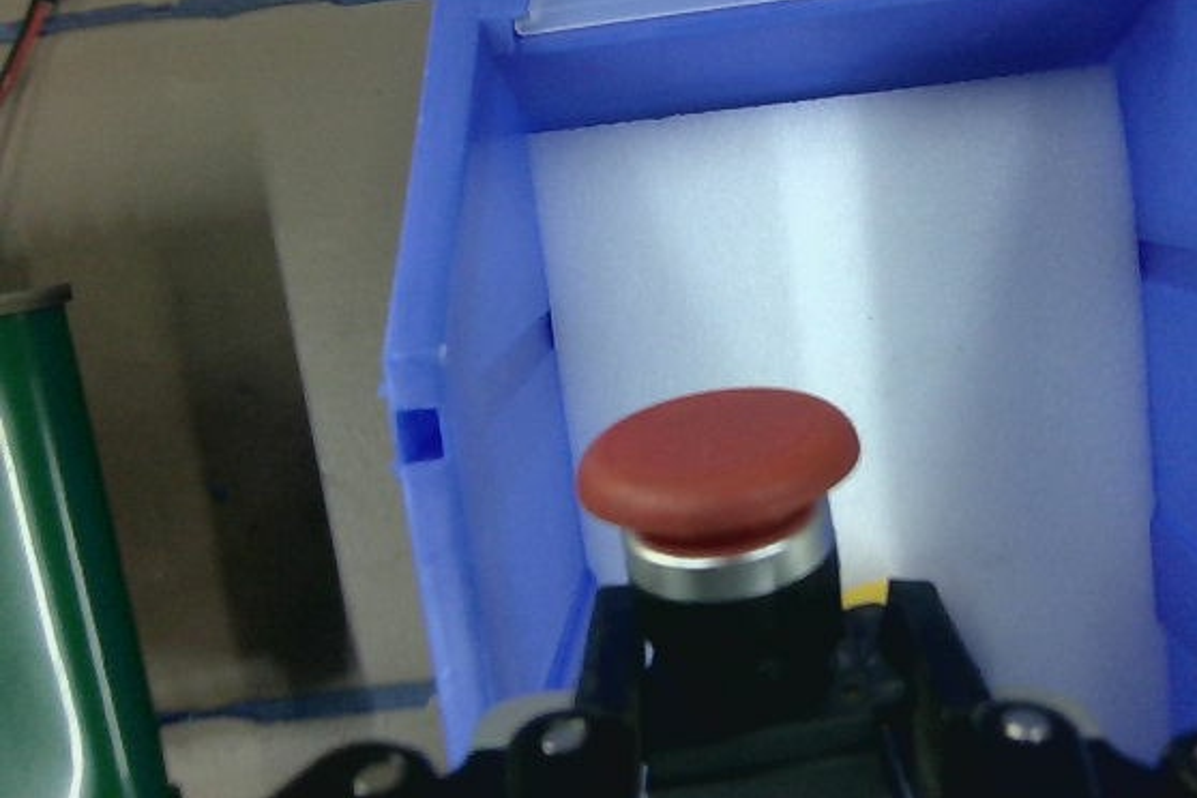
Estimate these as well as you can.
Before I do anything, I need to know how wide the red button is.
A) 3.0cm
B) 8.3cm
C) 5.9cm
D) 4.2cm
Answer: D
